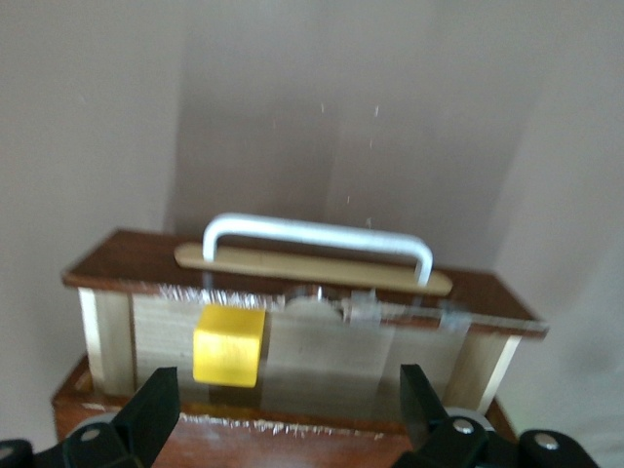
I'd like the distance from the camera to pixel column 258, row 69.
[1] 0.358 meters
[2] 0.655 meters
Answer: [1] 0.358 meters
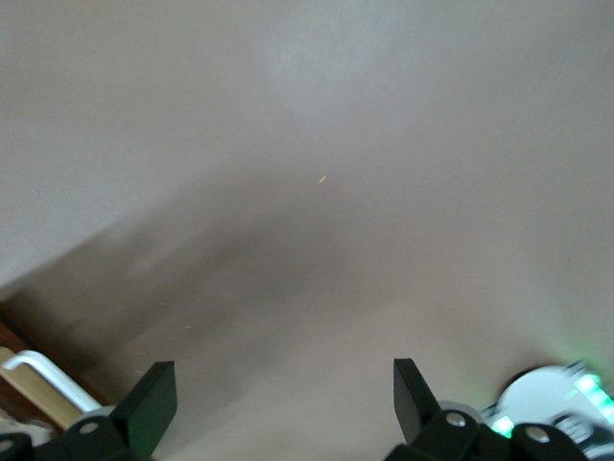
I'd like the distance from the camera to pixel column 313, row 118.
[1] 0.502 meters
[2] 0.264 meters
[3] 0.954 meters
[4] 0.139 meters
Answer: [1] 0.502 meters
